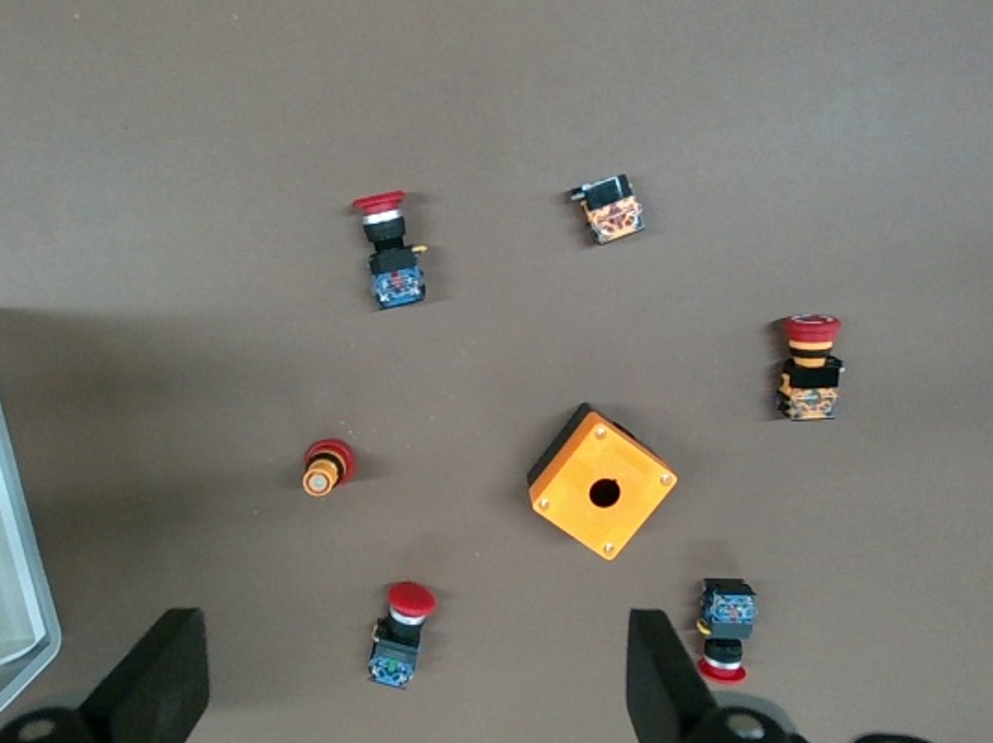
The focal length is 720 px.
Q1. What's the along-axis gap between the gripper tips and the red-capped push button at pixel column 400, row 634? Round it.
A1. about 15 in

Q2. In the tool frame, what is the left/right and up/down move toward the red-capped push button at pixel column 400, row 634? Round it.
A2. 2 in to the left and 7 in down

